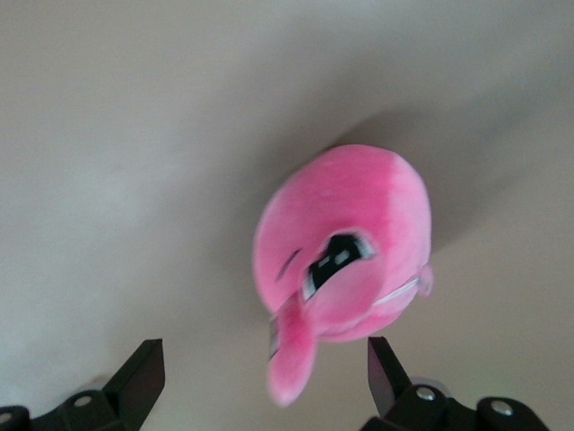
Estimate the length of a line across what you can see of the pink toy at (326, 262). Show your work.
Physical span ~ 14.3 cm
Endpoints: (274, 196), (379, 329)
Span in the image = sqrt((379 - 274)**2 + (329 - 196)**2) = 169 px
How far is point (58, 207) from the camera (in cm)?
43.2
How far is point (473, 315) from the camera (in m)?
0.415
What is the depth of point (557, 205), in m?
0.334
